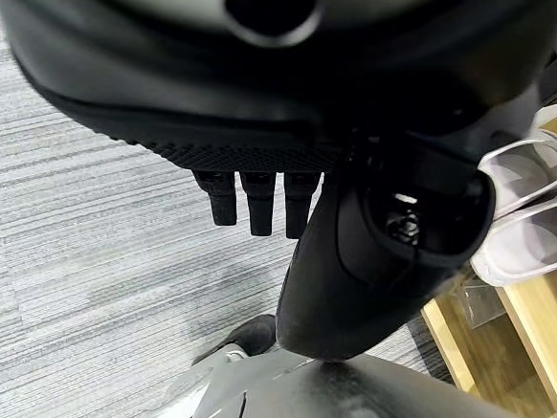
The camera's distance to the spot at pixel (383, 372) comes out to 3.0 inches.
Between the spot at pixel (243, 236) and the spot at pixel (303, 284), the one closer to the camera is the spot at pixel (303, 284).
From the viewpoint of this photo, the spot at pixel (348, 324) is 2.5 inches away.
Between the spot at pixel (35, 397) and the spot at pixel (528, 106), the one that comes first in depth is the spot at pixel (528, 106).
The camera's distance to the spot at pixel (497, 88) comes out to 1.8 inches.
